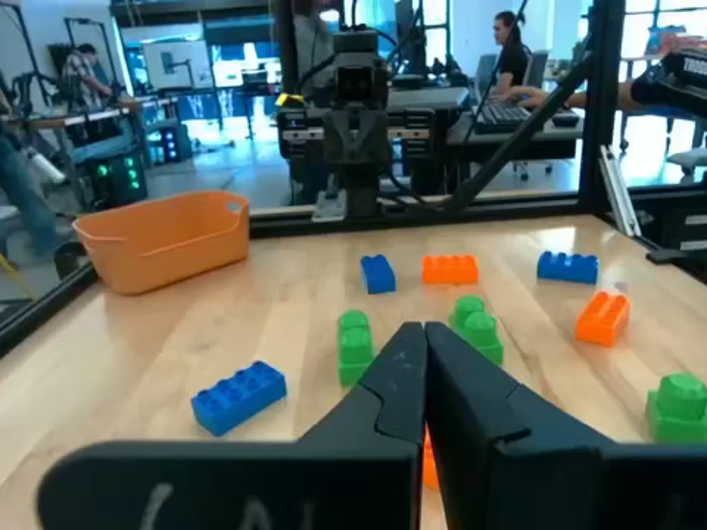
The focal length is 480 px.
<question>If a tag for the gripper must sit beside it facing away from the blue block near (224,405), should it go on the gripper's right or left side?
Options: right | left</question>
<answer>right</answer>
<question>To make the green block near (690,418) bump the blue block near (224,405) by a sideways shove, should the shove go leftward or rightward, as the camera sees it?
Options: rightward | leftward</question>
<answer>leftward</answer>
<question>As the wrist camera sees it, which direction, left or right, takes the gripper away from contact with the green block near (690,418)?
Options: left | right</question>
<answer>left</answer>
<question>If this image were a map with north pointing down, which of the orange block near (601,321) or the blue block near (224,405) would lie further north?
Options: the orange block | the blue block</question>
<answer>the blue block</answer>
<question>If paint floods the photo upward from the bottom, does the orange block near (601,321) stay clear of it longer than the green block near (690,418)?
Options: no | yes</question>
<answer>yes</answer>
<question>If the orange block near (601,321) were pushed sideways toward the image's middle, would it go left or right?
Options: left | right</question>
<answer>left</answer>
